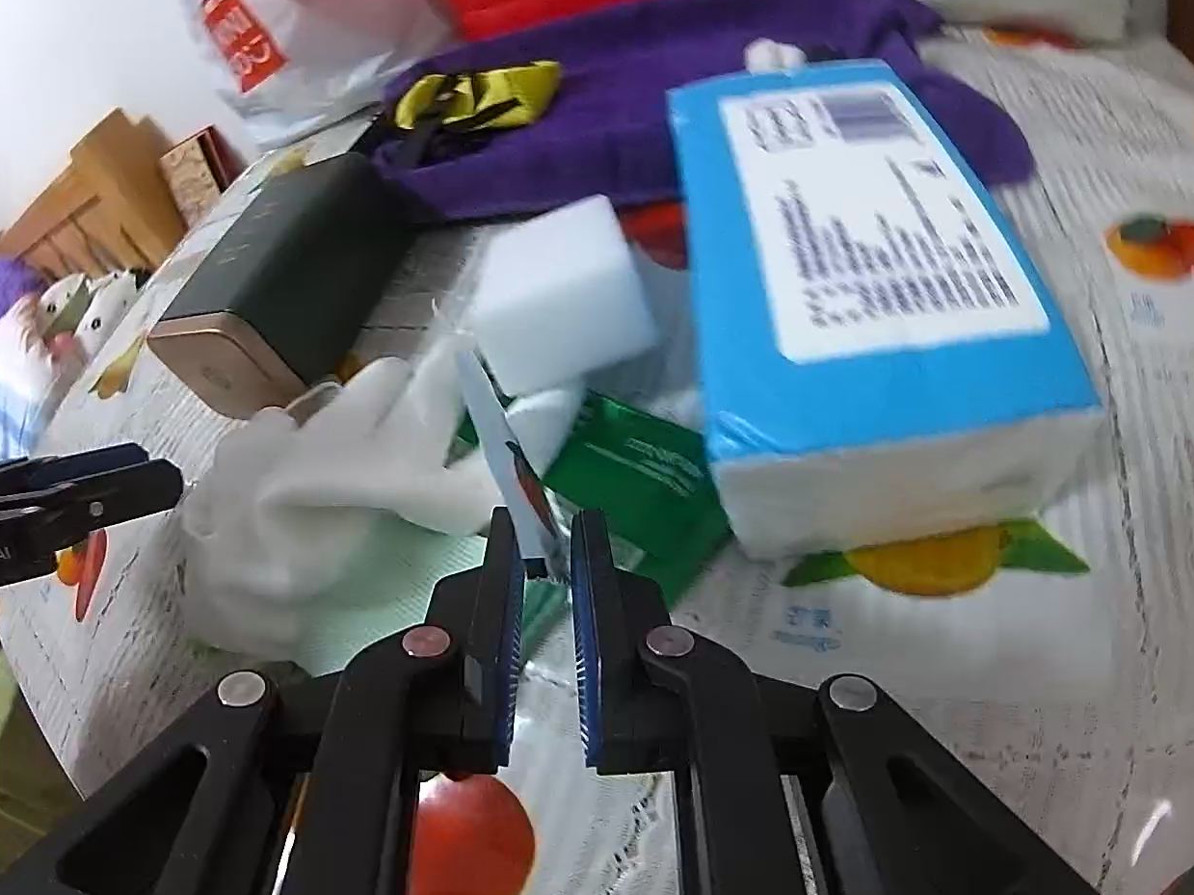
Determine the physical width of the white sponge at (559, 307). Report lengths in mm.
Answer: 49 mm
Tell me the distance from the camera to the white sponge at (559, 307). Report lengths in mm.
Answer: 164 mm from the camera.
